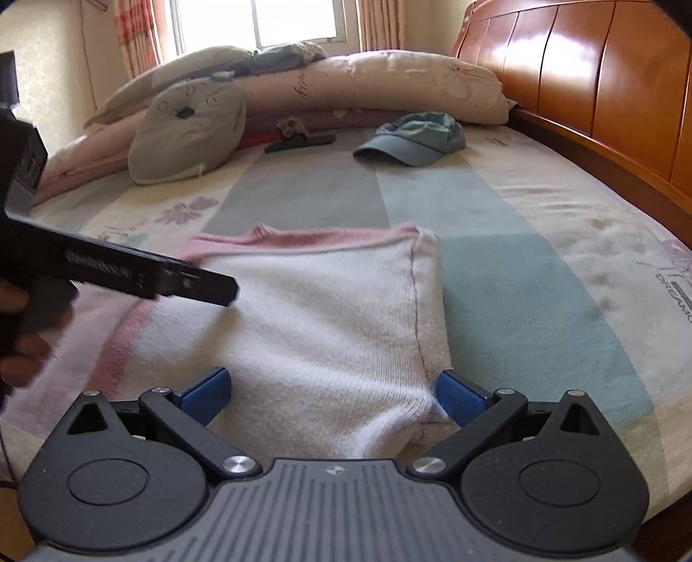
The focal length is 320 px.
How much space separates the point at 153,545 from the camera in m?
0.032

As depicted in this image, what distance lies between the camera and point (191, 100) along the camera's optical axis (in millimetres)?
652

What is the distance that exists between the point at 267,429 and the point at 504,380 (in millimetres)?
147

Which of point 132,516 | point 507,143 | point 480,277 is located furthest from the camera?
point 507,143

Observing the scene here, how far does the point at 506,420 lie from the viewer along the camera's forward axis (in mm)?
71

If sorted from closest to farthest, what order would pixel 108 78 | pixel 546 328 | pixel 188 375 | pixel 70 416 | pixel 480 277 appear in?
pixel 70 416 < pixel 188 375 < pixel 546 328 < pixel 480 277 < pixel 108 78

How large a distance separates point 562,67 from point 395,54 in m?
0.492

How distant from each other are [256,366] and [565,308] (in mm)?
239

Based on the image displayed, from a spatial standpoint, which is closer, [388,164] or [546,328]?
[546,328]

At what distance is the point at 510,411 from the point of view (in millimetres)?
75

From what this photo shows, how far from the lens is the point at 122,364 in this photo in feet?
0.531

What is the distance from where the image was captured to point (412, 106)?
72.9 centimetres

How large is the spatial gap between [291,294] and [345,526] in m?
0.170

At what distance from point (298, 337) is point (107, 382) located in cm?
12.3

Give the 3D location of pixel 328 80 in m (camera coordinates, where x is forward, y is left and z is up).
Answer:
(0.702, 0.016, 0.563)

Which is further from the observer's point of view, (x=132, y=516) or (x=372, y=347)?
(x=372, y=347)

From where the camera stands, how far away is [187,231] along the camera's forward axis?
1.339ft

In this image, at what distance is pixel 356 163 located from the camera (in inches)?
21.22

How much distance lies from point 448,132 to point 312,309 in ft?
1.749

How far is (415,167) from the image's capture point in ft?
1.668

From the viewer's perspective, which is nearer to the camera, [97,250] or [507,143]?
[97,250]

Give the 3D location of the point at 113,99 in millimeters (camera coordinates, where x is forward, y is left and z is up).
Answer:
(788, 795, 710)

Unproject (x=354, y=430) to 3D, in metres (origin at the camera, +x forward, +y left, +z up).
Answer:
(0.117, -0.008, -0.051)
